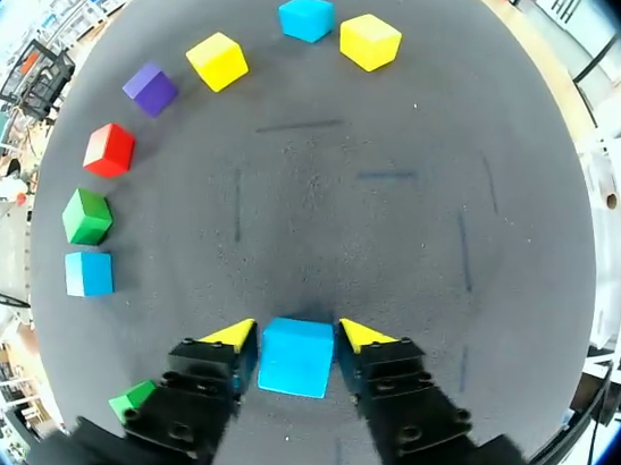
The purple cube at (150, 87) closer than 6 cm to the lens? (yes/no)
No
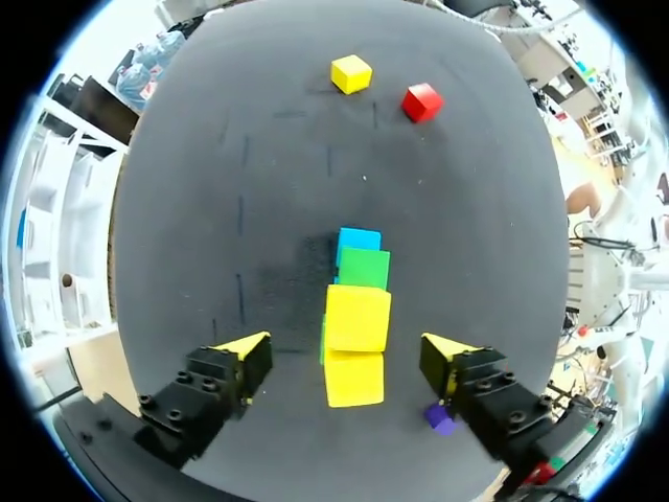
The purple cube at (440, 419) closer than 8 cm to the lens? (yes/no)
No
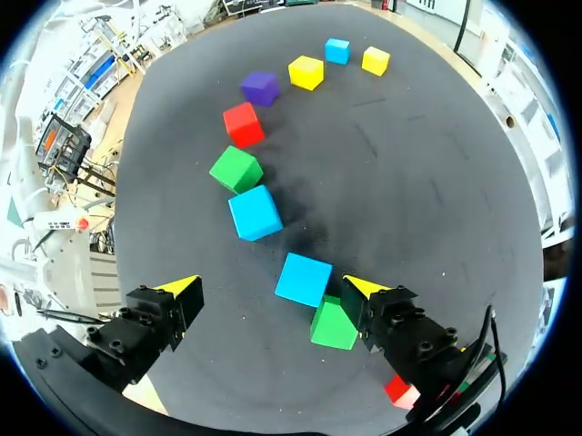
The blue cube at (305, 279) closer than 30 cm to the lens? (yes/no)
Yes
